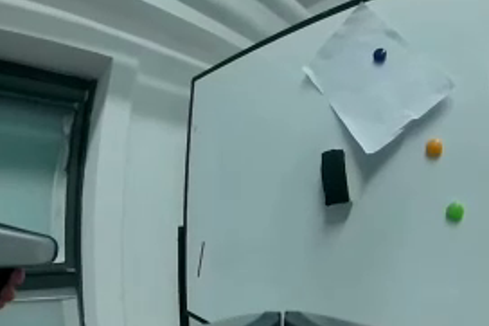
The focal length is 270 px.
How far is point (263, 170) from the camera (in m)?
0.723
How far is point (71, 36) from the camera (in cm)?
80.9
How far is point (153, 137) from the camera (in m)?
1.067
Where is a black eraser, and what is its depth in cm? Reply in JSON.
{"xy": [335, 186], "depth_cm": 54.2}
